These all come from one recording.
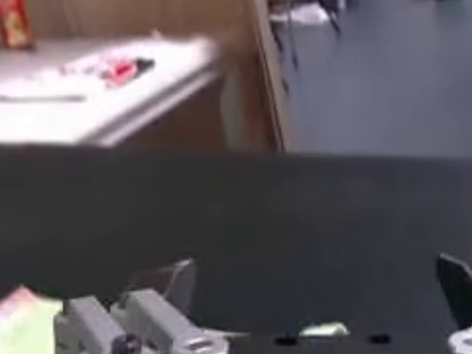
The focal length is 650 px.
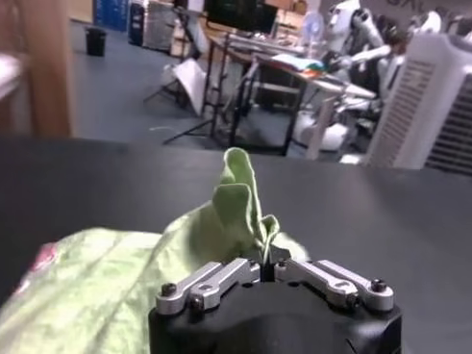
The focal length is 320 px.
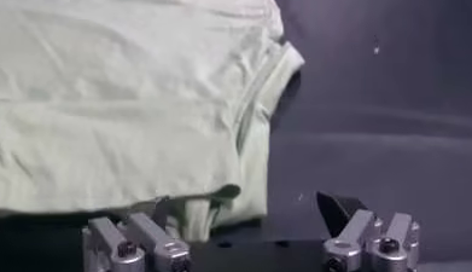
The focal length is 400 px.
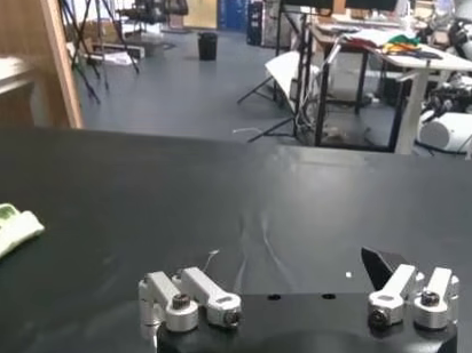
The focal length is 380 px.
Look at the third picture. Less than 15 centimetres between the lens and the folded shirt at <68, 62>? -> no
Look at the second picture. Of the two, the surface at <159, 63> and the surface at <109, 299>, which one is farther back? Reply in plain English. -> The surface at <159, 63>, it's more distant.
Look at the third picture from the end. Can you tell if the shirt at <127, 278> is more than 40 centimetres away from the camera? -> no
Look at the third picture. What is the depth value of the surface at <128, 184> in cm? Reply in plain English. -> 28 centimetres or so.
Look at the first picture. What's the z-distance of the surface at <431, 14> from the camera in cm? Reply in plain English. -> About 450 centimetres from the camera.
